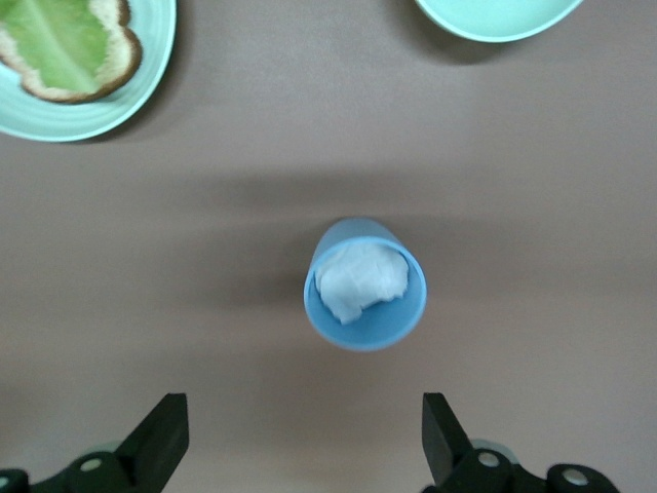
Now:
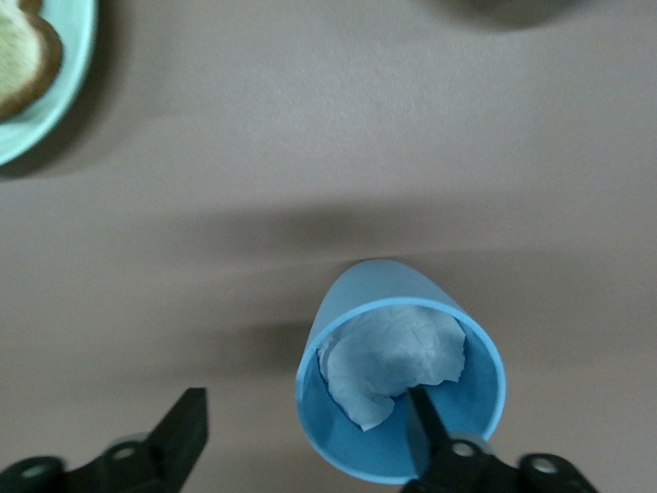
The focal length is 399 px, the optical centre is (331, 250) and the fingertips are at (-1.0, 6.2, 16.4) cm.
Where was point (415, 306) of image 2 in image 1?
[379, 247]
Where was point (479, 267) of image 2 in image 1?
[427, 227]
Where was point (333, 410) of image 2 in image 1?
[324, 311]
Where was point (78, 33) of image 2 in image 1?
[155, 42]
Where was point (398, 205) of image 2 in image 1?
[374, 180]
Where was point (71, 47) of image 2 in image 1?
[148, 51]
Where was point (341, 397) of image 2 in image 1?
[329, 304]
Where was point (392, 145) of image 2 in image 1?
[373, 137]
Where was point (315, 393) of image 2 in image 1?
[313, 300]
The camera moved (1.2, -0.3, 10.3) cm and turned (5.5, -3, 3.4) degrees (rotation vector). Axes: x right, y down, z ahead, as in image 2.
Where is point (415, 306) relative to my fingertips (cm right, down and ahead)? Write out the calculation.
Same point in image 1: (379, 247)
Lens distortion: small
Corrected for the turn = (379, 247) rotated by (-5.5, 3, -3.4) degrees = (401, 282)
Disparity in y = 282 - 306 = -24 px
Pixels from centre = 282 - 250 = 32 px
Depth = (focal length * move down - pixels from centre * move ahead) / disparity = (399 * (-0.3) - 32 * 10.3) / (-24) = (-119.7 - 329.6) / (-24) = -449.3 / (-24) = 18.7 cm
Right of the camera = (x - centre x) * depth / focal length = (415 - 331) * 18.7 / 399 = 3.9 cm
Down from the camera = (y - centre y) * depth / focal length = (306 - 250) * 18.7 / 399 = 2.6 cm
Offset = (right, down, depth) - fingertips = (3.9, 2.6, 18.7) - (-1.0, 6.2, 16.4) = (4.9, -3.6, 2.3) cm
Between the fingers? no
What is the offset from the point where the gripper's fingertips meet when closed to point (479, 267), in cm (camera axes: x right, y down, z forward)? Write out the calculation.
Same point in image 1: (427, 227)
Lens distortion: small
Corrected for the turn = (427, 227) rotated by (-5.5, 3, -3.4) degrees = (449, 259)
Disparity in x = 449 - 479 = -30 px
Pixels from centre = 449 - 331 = 118 px
Depth = (focal length * move right - pixels from centre * move ahead) / disparity = (399 * 1.2 - 118 * 10.3) / (-30) = (478.8 - 1215.4) / (-30) = -736.6 / (-30) = 24.6 cm
Right of the camera = (x - centre x) * depth / focal length = (479 - 331) * 24.6 / 399 = 9.1 cm
Down from the camera = (y - centre y) * depth / focal length = (267 - 250) * 24.6 / 399 = 1.0 cm
Offset = (right, down, depth) - fingertips = (9.1, 1.0, 24.6) - (-1.0, 6.2, 16.4) = (10.1, -5.2, 8.2) cm
Between the fingers? no
